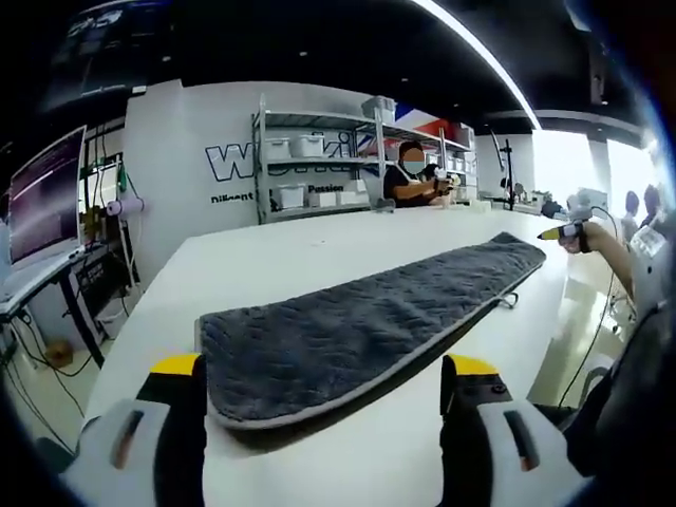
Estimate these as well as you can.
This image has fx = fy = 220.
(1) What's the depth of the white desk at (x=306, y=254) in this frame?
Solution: 56.5 centimeters.
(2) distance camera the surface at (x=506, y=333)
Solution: 19.4 centimeters.
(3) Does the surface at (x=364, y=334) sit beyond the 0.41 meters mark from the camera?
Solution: No.
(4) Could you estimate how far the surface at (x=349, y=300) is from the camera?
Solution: 28.2 centimeters.
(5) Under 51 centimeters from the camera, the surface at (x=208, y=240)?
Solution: No.
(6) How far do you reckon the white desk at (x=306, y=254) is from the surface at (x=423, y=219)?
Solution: 67.9 centimeters.
